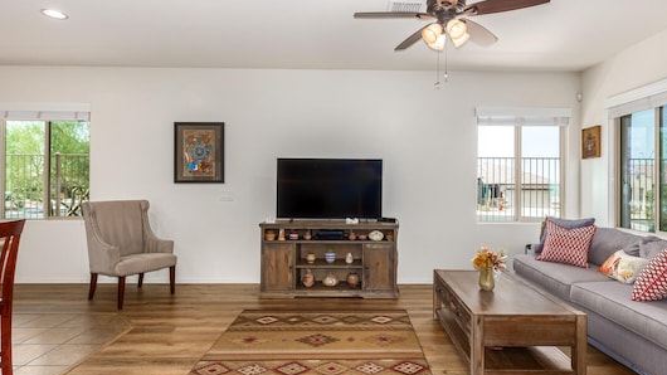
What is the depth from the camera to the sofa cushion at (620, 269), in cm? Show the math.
Edge pixels: (605, 259), (639, 273)
True size across the view ≈ 28.6 cm
Apparent size = √((639 - 605)² + (273 - 259)²) = 37 px
Focal length ≈ 410 px
Depth = focal length · true size / apparent size = 410 · 28.6 / 37 = 316.9 cm
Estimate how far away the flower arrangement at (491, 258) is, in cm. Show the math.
Edge pixels: (472, 259), (506, 259)
True size across the view ≈ 25.0 cm
Apparent size = 506 - 472 = 34 px
Depth = focal length · true size / apparent size = 410 · 25.0 / 34 = 301.5 cm
